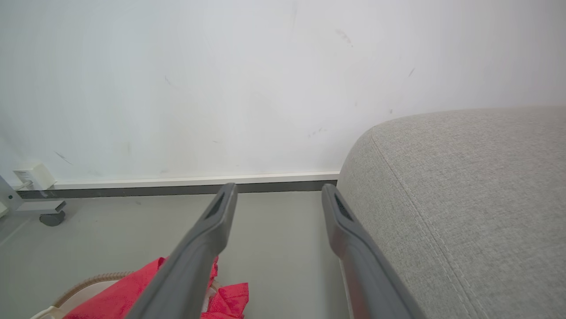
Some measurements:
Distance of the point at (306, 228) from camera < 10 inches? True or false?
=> false
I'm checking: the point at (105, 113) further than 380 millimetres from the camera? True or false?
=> true
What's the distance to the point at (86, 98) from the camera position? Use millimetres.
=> Relative to the camera, the point at (86, 98) sits at a depth of 572 millimetres.
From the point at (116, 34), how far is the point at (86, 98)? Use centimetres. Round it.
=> The 3D distance between the point at (116, 34) and the point at (86, 98) comes to 22 centimetres.
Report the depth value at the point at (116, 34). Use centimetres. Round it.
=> The estimated depth of the point at (116, 34) from the camera is 48 centimetres.
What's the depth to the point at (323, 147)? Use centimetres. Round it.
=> Relative to the camera, the point at (323, 147) sits at a depth of 62 centimetres.
